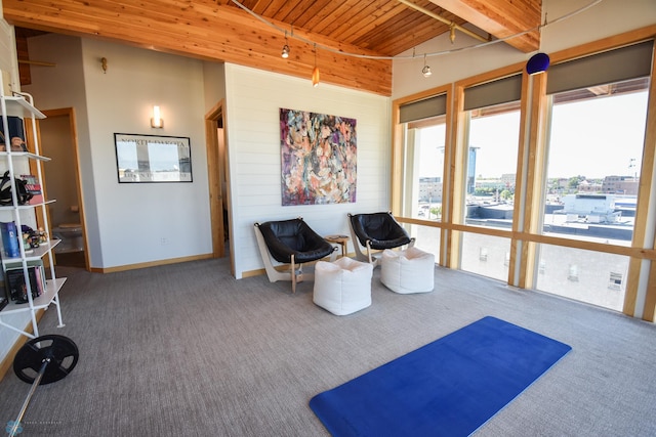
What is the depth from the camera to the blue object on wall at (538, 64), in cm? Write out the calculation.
Edge pixels: (526, 63), (550, 63)
Physical size across the view ≈ 23.0 cm
Apparent size = 550 − 526 = 24 px
Focal length ≈ 300 px
Distance from the camera = focal length × physical size ÷ apparent size = 300 × 23.0 ÷ 24 = 287.5 cm
